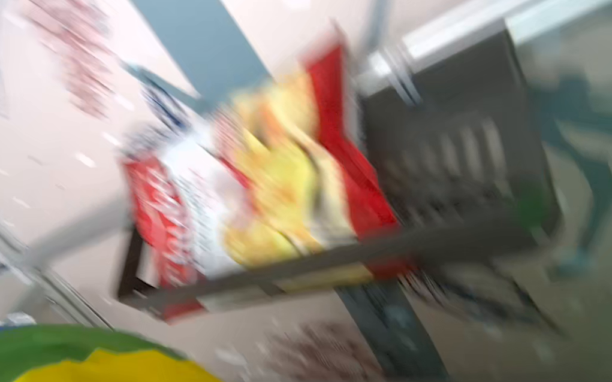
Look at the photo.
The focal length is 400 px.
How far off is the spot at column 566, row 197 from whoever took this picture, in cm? It's roughly 43.4 cm from the lens.
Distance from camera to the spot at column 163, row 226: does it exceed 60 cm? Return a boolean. false
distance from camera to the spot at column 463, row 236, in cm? Somewhere near 26.6 cm.
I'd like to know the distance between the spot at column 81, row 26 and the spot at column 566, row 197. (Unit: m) roughly 0.518 m
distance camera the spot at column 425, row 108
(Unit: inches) Estimated at 13.5 in.
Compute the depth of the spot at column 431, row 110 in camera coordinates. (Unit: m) That's 0.344 m.
